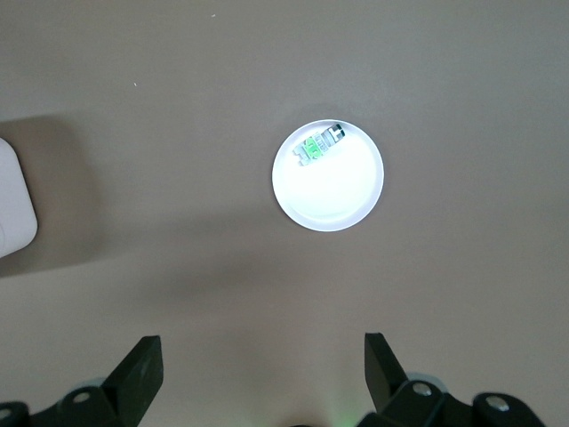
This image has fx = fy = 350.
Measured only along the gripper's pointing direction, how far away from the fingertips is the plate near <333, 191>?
43.6 cm
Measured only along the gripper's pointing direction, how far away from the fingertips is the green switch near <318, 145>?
41.0 cm
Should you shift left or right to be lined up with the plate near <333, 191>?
Right
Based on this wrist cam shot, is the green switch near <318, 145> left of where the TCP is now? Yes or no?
No
